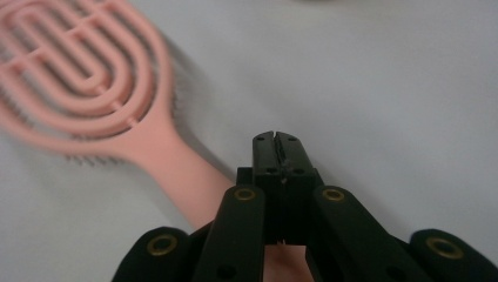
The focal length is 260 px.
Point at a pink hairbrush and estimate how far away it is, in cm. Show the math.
Location: (87, 92)
Opposite edges: (84, 154), (150, 24)
Span in the image = sqrt((150 - 84)**2 + (154 - 24)**2) = 146 px
Actual span ~ 6.3 cm
Distance from the camera = focal length * actual span / span in the image = 260 * 6.3 / 146 = 11.2 cm
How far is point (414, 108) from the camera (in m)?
0.14
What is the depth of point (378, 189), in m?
0.12
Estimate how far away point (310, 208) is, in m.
0.07
